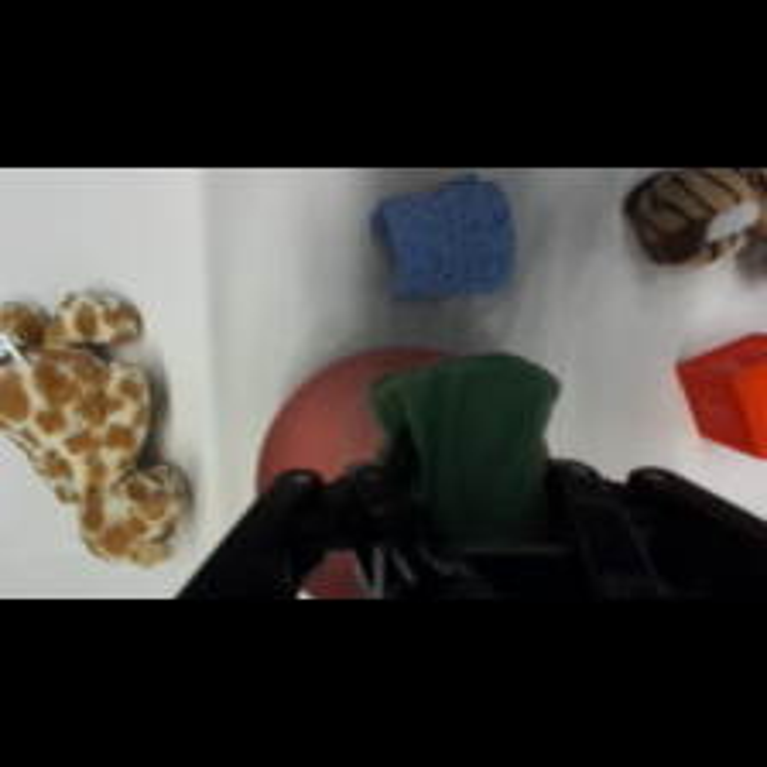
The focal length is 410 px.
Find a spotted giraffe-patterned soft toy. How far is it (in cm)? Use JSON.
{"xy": [80, 422], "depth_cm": 25.5}
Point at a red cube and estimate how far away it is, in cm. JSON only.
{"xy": [724, 388], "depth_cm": 24.8}
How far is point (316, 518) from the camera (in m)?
0.106
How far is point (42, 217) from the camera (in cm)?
28.0
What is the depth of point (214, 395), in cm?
29.7
